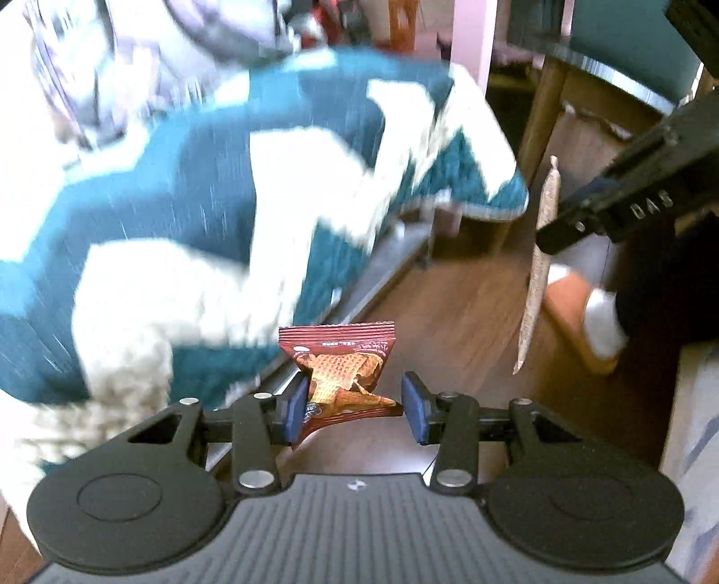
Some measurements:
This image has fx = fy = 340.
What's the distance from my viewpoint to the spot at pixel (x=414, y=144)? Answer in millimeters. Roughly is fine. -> roughly 326 mm
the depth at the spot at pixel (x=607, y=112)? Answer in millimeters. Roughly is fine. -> roughly 303 mm
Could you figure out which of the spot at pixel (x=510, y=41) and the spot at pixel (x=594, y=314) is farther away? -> the spot at pixel (x=510, y=41)
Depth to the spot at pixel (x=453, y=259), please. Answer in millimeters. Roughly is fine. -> roughly 628 mm
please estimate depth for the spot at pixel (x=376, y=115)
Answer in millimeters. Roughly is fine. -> roughly 263 mm
